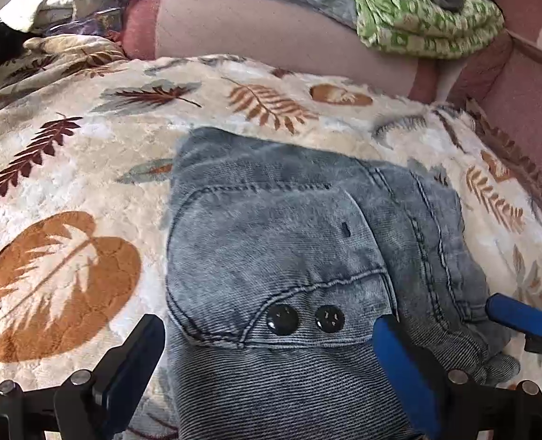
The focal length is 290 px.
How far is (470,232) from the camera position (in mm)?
271

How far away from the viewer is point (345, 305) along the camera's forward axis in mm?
127

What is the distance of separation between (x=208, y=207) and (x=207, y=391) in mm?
102

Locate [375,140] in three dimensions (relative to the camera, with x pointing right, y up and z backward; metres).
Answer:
(0.144, 0.112, -0.371)

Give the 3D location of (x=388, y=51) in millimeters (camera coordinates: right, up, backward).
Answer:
(277, 402, -559)

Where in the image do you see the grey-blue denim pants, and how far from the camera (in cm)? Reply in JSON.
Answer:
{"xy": [295, 283], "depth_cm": 12.9}

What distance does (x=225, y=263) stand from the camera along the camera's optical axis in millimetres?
135

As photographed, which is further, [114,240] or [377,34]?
[377,34]

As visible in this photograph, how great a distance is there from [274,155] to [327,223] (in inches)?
2.95

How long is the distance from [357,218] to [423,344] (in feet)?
0.269

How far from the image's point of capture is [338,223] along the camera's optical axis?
0.539ft

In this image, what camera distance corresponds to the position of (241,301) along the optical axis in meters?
0.122

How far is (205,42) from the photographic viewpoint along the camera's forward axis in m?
0.519

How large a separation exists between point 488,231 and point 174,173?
35.3cm

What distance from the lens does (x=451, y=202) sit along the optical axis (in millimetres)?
226

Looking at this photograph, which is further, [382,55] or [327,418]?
[382,55]

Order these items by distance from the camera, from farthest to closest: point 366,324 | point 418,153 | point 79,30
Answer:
point 79,30 > point 418,153 > point 366,324

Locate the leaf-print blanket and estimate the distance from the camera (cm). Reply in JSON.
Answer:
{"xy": [47, 208], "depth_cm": 18.2}

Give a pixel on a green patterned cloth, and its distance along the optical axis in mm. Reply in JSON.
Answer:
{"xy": [418, 19], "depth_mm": 427}

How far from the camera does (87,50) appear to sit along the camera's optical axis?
16.97 inches
